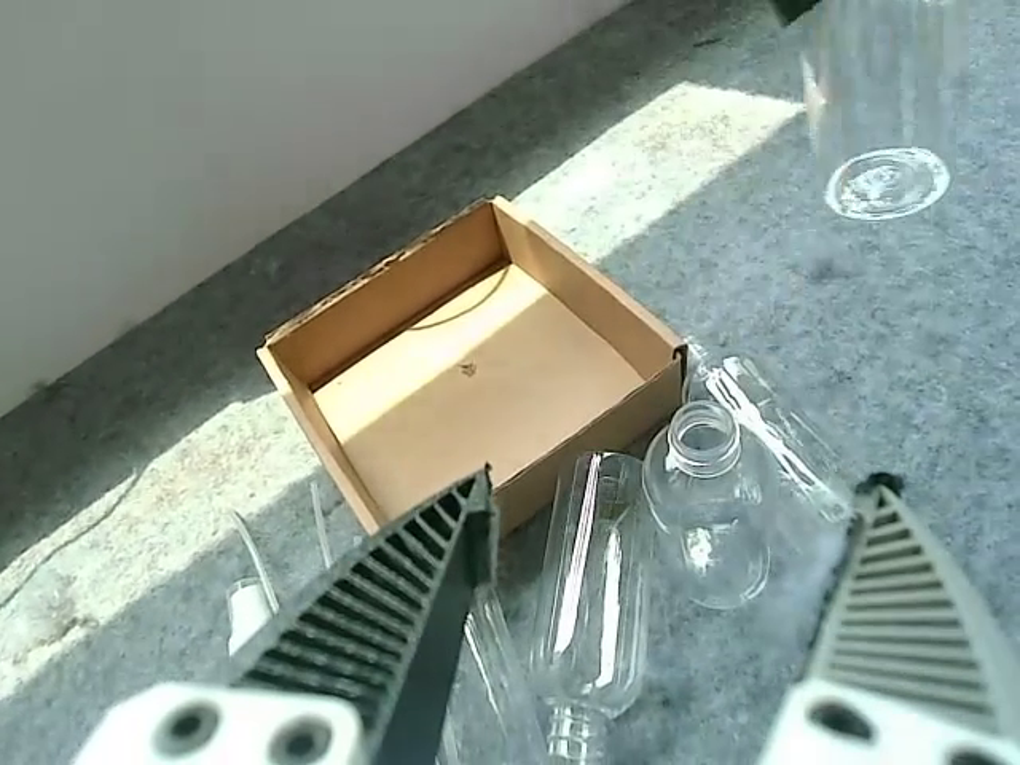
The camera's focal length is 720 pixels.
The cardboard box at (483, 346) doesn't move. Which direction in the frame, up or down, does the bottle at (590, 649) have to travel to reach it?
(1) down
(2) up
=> 2
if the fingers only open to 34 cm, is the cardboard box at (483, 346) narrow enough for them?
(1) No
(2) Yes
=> 2
